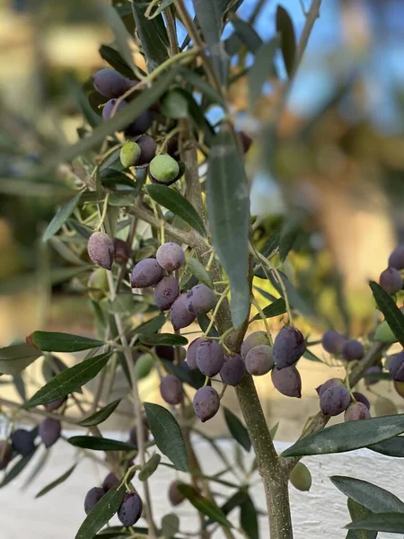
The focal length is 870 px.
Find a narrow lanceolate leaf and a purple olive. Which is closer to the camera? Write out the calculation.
Narrow lanceolate leaf: at (230, 219), depth ≈ 32.4 cm
Purple olive: at (288, 347), depth ≈ 38.0 cm
Depths: 32.4 < 38.0
Closer: narrow lanceolate leaf
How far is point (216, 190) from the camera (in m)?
0.33
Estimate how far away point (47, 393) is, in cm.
43.2
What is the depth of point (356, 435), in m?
0.39
